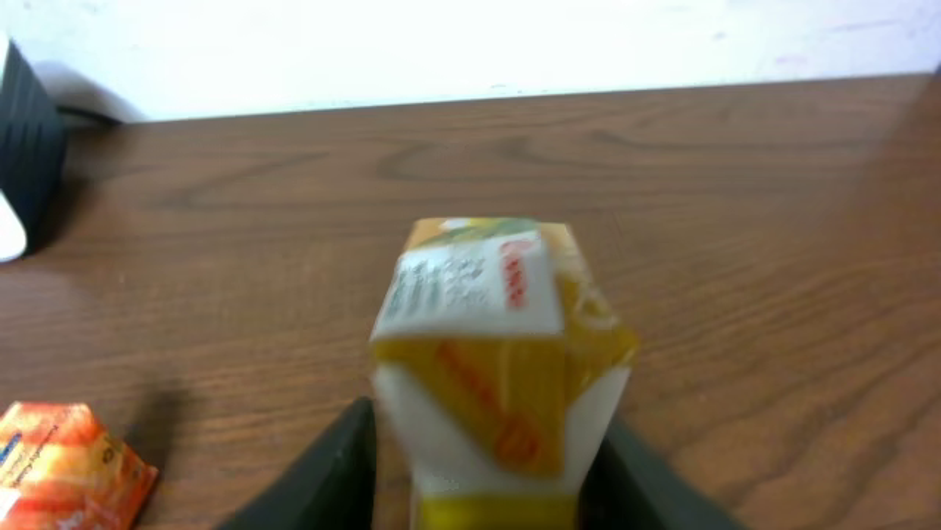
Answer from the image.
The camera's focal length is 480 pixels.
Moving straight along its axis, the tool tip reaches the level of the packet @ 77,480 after 30 mm.
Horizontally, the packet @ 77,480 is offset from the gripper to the left.
